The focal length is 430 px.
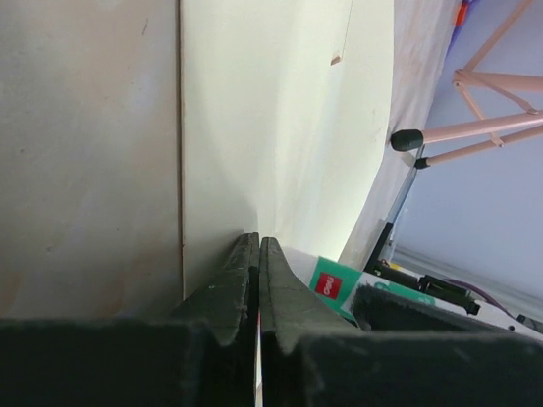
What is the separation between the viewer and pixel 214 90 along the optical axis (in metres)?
0.10

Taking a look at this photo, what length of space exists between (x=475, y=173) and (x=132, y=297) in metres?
0.79

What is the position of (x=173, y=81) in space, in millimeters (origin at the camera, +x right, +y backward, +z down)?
(-21, -87, -26)

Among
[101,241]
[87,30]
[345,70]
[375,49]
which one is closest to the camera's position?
[87,30]

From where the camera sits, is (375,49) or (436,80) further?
(436,80)

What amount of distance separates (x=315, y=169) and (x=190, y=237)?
0.10 m

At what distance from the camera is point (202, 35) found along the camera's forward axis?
91 mm

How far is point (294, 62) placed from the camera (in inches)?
5.40

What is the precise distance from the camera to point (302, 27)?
5.30 inches

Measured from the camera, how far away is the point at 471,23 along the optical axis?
24.47 inches

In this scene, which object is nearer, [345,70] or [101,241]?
[101,241]

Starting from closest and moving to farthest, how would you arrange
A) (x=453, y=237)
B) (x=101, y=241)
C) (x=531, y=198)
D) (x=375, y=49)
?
1. (x=101, y=241)
2. (x=375, y=49)
3. (x=531, y=198)
4. (x=453, y=237)

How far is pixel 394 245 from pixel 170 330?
92.1 centimetres

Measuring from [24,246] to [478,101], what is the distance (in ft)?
2.34

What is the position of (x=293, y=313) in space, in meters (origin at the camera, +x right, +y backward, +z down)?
(0.004, -0.081, 0.021)

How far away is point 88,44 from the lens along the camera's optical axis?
0.07m

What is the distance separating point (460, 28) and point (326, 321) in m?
0.67

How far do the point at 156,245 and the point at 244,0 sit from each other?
2.49 inches

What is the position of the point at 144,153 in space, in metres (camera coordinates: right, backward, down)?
(-0.026, -0.087, -0.010)

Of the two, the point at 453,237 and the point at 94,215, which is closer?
the point at 94,215

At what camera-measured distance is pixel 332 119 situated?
0.638ft

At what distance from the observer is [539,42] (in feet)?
1.99

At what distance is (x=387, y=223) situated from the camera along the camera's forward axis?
0.66 metres
